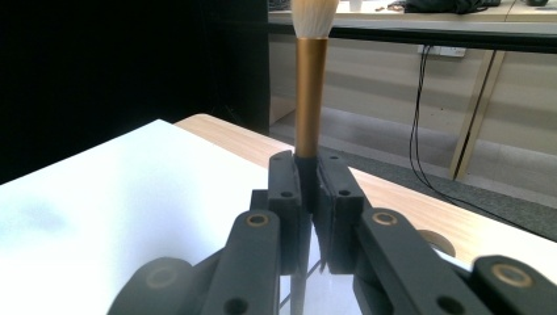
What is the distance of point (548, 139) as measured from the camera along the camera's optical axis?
1.10m

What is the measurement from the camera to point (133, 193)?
15.81 inches

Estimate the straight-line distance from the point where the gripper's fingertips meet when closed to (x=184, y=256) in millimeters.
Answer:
240

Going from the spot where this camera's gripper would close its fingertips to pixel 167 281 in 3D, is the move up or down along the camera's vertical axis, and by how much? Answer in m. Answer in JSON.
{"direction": "down", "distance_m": 0.017}

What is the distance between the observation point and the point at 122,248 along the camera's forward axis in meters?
0.32

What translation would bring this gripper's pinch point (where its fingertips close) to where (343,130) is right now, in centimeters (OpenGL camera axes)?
(39.0, 16.7, -162.7)

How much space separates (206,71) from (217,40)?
180 millimetres

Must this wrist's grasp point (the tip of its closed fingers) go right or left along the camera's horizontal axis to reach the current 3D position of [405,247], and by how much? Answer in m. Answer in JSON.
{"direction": "right", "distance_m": 0.018}

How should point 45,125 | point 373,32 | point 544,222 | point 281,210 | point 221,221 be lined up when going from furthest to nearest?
point 544,222, point 45,125, point 373,32, point 221,221, point 281,210

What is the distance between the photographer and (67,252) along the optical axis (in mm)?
320

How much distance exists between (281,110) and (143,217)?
1736mm

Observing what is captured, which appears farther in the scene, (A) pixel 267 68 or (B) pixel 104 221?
(A) pixel 267 68

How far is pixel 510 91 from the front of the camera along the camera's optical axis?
1091mm

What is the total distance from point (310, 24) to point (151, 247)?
0.31m

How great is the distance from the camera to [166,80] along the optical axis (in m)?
1.35

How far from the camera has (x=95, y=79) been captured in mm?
1116

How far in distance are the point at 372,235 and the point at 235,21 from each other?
1.39m

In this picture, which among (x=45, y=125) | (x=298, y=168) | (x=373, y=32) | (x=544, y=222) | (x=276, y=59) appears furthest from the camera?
(x=276, y=59)

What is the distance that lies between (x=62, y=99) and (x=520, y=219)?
189.3 centimetres

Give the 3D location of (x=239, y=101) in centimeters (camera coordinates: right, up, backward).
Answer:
(-20.1, 29.1, -150.6)

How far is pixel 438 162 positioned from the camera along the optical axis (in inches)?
56.08

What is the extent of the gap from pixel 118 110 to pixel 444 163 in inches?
60.57

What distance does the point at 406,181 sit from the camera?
4.842 feet

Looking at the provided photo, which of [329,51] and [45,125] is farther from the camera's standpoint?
[329,51]

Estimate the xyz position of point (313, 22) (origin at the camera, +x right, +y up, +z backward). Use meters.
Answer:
(0.010, 0.036, -0.077)

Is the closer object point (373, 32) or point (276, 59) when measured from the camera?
point (373, 32)

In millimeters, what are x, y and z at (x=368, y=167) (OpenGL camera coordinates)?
(510, -58, -1609)
